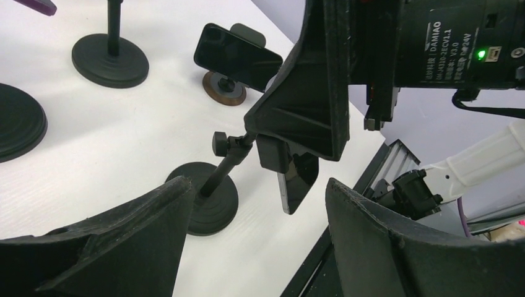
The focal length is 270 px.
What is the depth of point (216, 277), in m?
0.352
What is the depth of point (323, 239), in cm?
47.2
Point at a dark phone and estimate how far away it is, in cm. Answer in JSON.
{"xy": [228, 55], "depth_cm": 46.8}
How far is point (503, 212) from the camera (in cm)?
69.3
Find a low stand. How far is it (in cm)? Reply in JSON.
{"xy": [215, 204], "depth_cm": 38.9}
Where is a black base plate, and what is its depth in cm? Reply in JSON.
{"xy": [117, 72], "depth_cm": 42.6}
